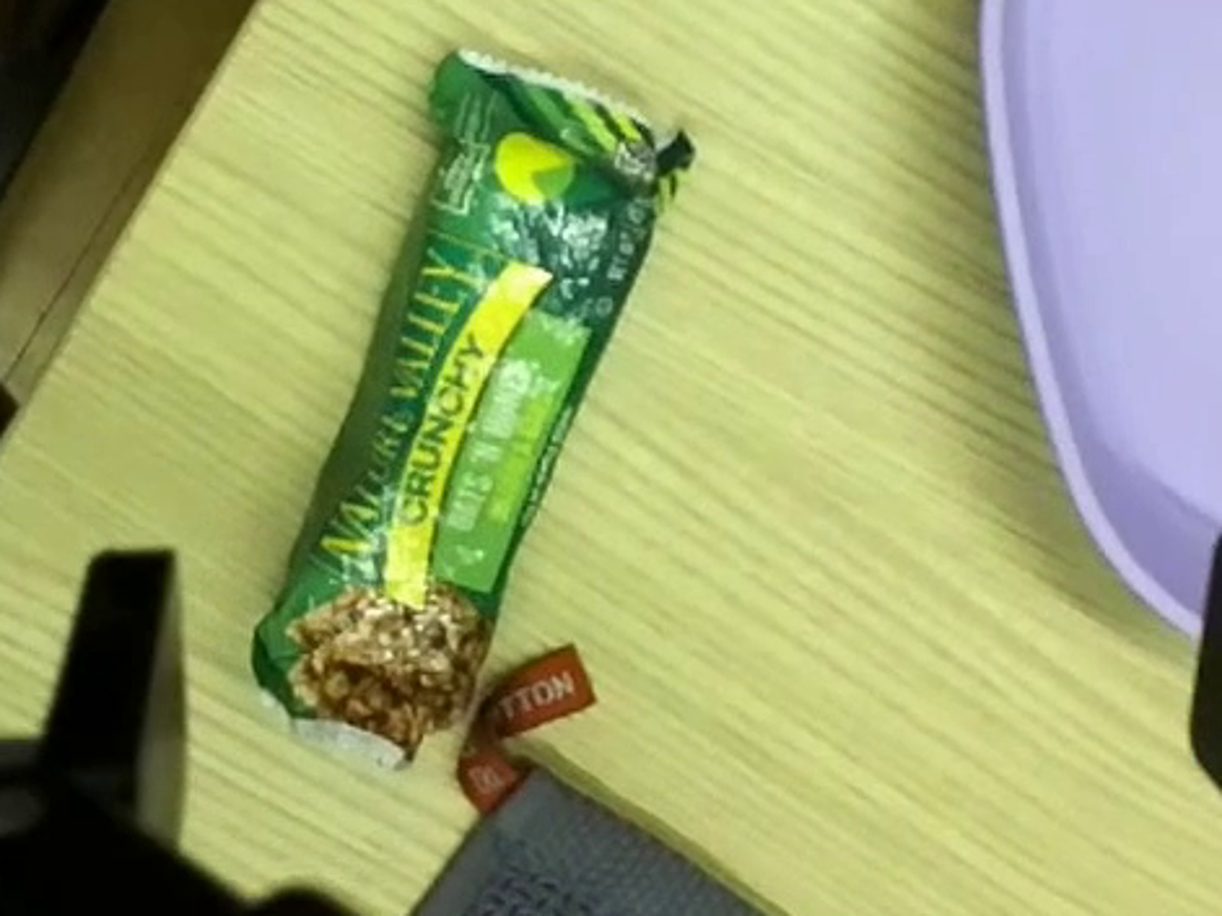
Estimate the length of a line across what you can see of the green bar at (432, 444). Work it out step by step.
Actual span: about 13.3 cm
Endpoints: (314, 740), (577, 83)
Span in the image = sqrt((577 - 314)^2 + (740 - 83)^2) = 708 px
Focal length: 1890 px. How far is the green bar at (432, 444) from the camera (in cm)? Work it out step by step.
Distance = focal length * actual span / span in the image = 1890 * 13.3 / 708 = 35.5 cm
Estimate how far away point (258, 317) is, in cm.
36.7
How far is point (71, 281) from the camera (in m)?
1.11
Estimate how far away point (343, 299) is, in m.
0.36
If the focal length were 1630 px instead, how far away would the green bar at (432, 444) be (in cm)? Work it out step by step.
Distance = focal length * actual span / span in the image = 1630 * 13.3 / 708 = 30.6 cm
